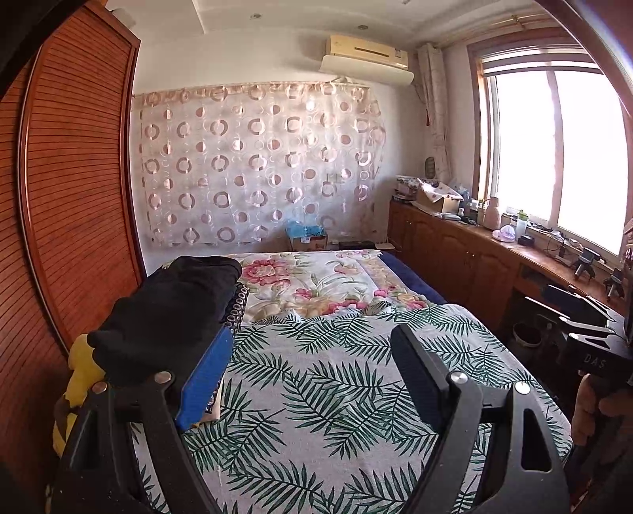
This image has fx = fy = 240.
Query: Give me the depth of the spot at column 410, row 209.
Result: Roughly 1.9 metres from the viewpoint.
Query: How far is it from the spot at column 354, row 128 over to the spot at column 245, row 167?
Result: My estimate is 1.0 metres.
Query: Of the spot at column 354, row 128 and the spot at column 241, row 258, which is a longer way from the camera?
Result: The spot at column 354, row 128 is the farther one.
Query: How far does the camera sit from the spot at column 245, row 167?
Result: 1.8 metres, roughly.
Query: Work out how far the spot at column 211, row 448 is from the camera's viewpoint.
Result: Roughly 0.2 metres.
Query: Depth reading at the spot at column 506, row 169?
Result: 1.3 metres.
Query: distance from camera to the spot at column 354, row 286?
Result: That's 1.2 metres.
